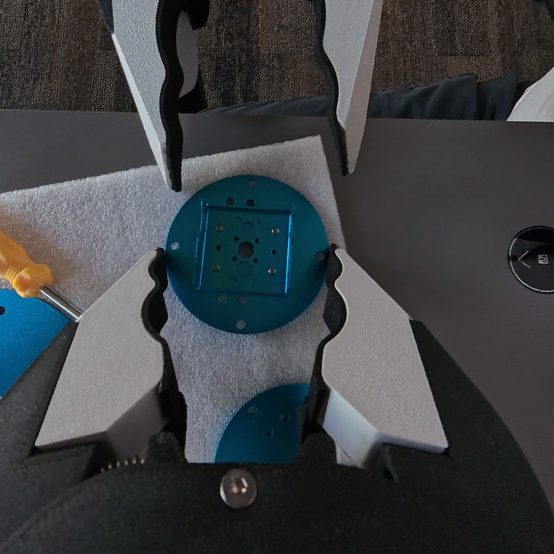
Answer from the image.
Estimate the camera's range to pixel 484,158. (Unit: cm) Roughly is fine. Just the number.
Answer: 18
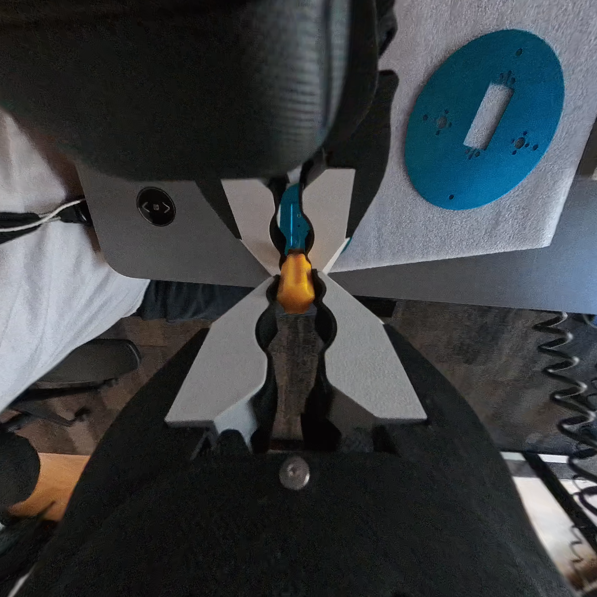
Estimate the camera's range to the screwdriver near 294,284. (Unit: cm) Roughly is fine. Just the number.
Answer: 11
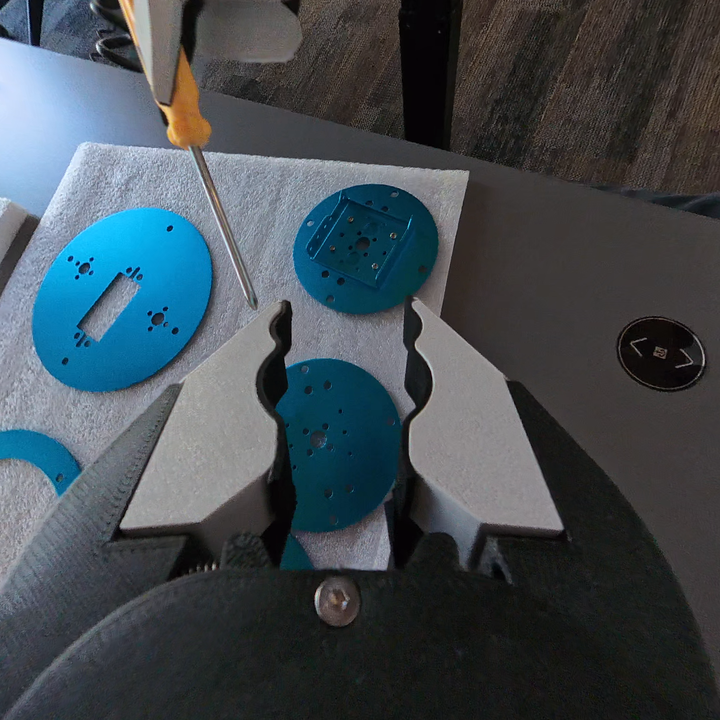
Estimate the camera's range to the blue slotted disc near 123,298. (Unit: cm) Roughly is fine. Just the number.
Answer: 22
